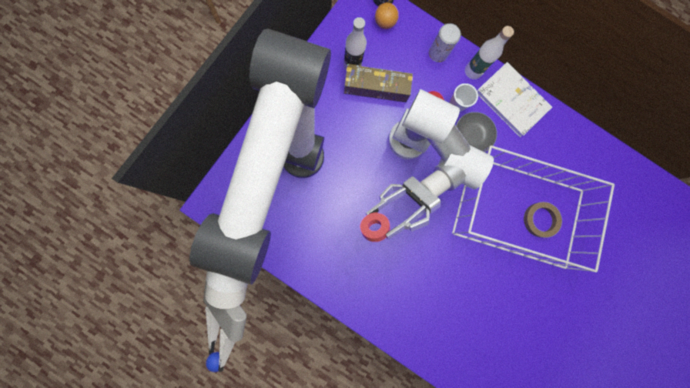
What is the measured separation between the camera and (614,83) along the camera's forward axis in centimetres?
148.1

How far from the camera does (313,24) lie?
58.99 inches

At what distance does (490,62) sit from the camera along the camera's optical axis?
43.30 inches

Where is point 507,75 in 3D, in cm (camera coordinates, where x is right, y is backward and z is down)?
(53.5, -119.8, -38.8)

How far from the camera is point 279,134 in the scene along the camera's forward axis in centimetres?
61.0

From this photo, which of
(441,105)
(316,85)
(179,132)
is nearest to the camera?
(316,85)

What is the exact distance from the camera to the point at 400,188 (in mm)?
908

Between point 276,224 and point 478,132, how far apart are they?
2.328 ft

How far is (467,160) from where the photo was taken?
882 mm

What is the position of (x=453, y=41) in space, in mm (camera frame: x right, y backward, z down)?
(327, -1094, -459)

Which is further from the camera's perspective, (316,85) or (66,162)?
(66,162)

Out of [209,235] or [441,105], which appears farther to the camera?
[441,105]

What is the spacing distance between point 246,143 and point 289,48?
0.172 metres

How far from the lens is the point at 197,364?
5.622 feet

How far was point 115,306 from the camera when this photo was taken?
67.95 inches

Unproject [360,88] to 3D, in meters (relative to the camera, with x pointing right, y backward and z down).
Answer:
(0.049, -1.120, -0.325)

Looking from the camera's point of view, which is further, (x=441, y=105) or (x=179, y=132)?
(x=179, y=132)

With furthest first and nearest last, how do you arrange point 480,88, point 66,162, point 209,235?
1. point 66,162
2. point 480,88
3. point 209,235

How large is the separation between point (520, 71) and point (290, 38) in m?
1.510

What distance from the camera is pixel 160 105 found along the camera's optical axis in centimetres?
186.1

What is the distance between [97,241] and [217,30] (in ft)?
4.016

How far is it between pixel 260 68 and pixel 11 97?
199.0 cm

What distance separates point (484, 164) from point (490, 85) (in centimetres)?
44.1
